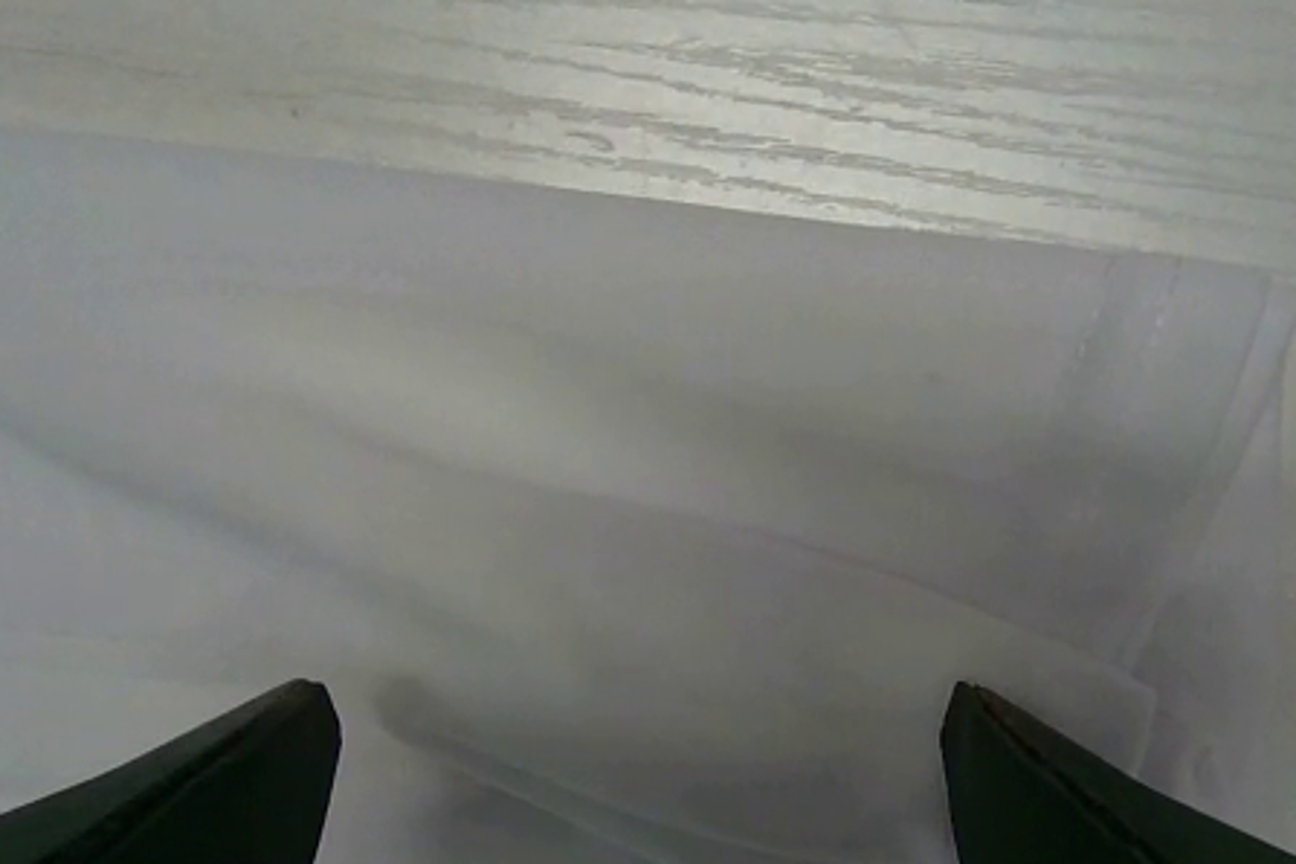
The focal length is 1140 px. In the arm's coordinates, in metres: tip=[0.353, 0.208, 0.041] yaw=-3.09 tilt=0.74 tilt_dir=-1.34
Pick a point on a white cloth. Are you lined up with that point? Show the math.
White cloth: pixel (642, 511)
Where the gripper would land, going straight down: (672, 668)
Error right in the image ≈ -0.004 m
Error up in the image ≈ 0.024 m
Image right, in the arm's axes = (cos(yaw), sin(yaw)) = (cos(-3.09), sin(-3.09)) = (-0.999, -0.052)
Image up, in the arm's axes = (-sin(yaw), cos(yaw)) = (0.052, -0.999)
Move = error right × image right + error up × image up = -0.004 × (-0.999, -0.052) + 0.024 × (0.052, -0.999) = (0.005, -0.024) m
New position = tip + move = (0.353, 0.208) + (0.005, -0.024) = (0.358, 0.184) m
Length of the move = √(0.005² + (-0.024)²) = 0.025 m
Lined up (within 0.02 m)? 0.025 ≥ 0.02, so no
